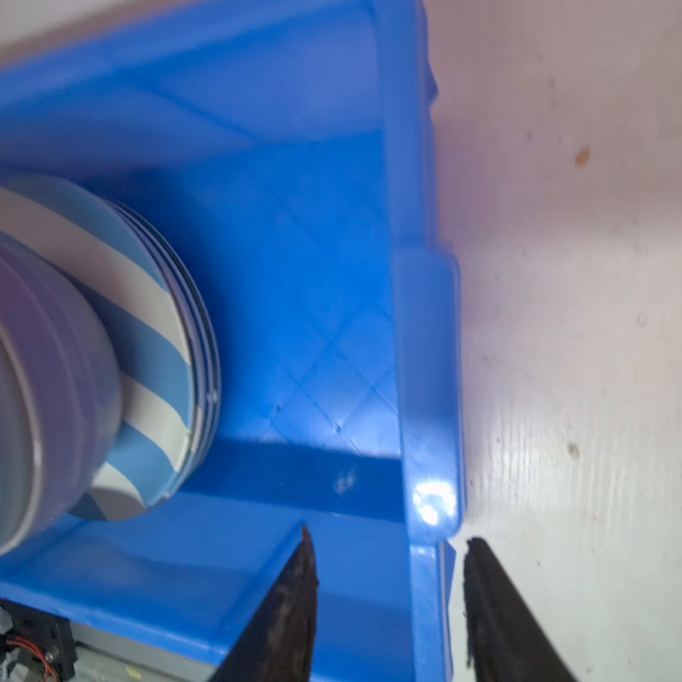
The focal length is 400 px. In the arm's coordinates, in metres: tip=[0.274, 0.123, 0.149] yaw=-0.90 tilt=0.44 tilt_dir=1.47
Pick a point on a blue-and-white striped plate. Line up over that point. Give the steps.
Blue-and-white striped plate: at (38, 212)
Where the gripper would land: (423, 479)
Gap right in the image ≈ -0.237 m
Gap up in the image ≈ 0.094 m
Image right, in the arm's axes = (cos(yaw), sin(yaw)) = (cos(-0.90), sin(-0.90)) = (0.622, -0.783)
Image up, in the arm's axes = (-sin(yaw), cos(yaw)) = (0.783, 0.622)
Move = gap right · image right + gap up · image up = -0.237 · (0.622, -0.783) + 0.094 · (0.783, 0.622) = (-0.074, 0.244) m
Target = tip + move = (0.274, 0.123) + (-0.074, 0.244) = (0.200, 0.367) m
Length of the move = √((-0.074)² + 0.244²) = 0.255 m
Lined up already (within 0.02 m)? 0.255 ≥ 0.02, so no
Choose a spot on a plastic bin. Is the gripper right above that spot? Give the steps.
Plastic bin: at (242, 114)
Where the gripper would land: (423, 479)
Gap right in the image ≈ -0.095 m
Gap up in the image ≈ 0.128 m
Image right, in the arm's axes = (cos(yaw), sin(yaw)) = (cos(-0.90), sin(-0.90)) = (0.622, -0.783)
Image up, in the arm's axes = (-sin(yaw), cos(yaw)) = (0.783, 0.622)
Move = gap right · image right + gap up · image up = -0.095 · (0.622, -0.783) + 0.128 · (0.783, 0.622) = (0.041, 0.154) m
Target = tip + move = (0.274, 0.123) + (0.041, 0.154) = (0.315, 0.277) m
Length of the move = √(0.041² + 0.154²) = 0.159 m
Lined up (within 0.02 m)? 0.159 ≥ 0.02, so no
